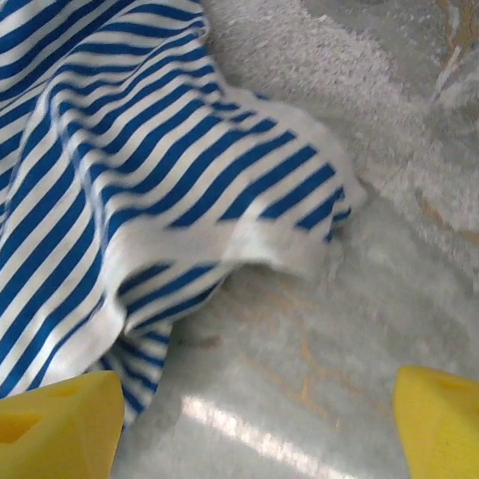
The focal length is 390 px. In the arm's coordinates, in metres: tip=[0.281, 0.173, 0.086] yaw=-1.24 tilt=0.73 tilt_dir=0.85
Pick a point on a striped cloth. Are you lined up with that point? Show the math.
Striped cloth: at (109, 179)
Going straight down, the gripper lands at: (328, 355)
Offset right in the image ≈ -0.052 m
Offset up in the image ≈ 0.061 m
Image right, in the arm's axes = (cos(yaw), sin(yaw)) = (cos(-1.24), sin(-1.24)) = (0.325, -0.946)
Image up, in the arm's axes = (-sin(yaw), cos(yaw)) = (0.946, 0.325)
Move = offset right × image right + offset up × image up = -0.052 × (0.325, -0.946) + 0.061 × (0.946, 0.325) = (0.041, 0.069) m
Target = tip + move = (0.281, 0.173) + (0.041, 0.069) = (0.322, 0.242) m
Length of the move = √(0.041² + 0.069²) = 0.080 m
Lined up (within 0.02 m)? 0.080 ≥ 0.02, so no
